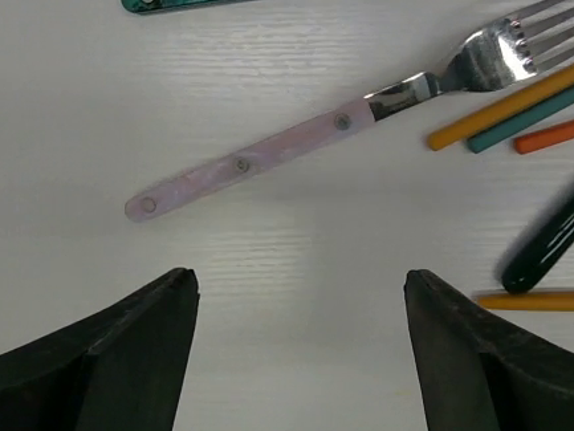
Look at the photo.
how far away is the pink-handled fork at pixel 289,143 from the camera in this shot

Roughly 8.6 inches.

